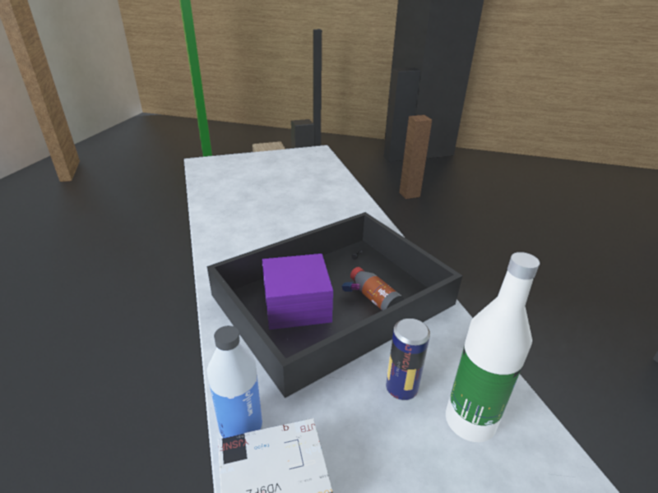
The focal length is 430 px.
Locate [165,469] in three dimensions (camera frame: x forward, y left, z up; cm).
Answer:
(146.6, 55.9, -76.4)

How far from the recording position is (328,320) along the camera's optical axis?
2.670 feet

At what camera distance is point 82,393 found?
170.9 cm

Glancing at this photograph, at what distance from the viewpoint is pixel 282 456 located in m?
0.54

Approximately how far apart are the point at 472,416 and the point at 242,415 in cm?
31.7

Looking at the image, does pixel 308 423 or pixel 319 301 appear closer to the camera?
pixel 308 423

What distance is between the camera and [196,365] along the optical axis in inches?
72.45

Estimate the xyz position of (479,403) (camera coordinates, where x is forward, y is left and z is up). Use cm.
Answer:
(57.9, -20.4, -21.3)

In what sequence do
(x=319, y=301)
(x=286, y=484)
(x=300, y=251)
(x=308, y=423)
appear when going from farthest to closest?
(x=300, y=251)
(x=319, y=301)
(x=308, y=423)
(x=286, y=484)

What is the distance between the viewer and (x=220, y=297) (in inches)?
32.43

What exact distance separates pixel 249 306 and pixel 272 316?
3.55 inches

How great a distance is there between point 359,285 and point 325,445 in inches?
13.10

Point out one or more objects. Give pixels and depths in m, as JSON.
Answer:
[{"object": "can", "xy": [407, 358], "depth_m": 0.624}, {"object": "bottle", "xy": [493, 356], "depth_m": 0.529}, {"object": "box", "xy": [297, 291], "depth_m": 0.770}]

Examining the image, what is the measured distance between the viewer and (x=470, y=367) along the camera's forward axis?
0.56 meters

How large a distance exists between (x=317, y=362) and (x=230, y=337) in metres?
0.21

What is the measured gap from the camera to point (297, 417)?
0.65 m

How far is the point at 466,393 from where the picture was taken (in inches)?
23.11

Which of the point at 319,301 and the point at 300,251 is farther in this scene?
the point at 300,251
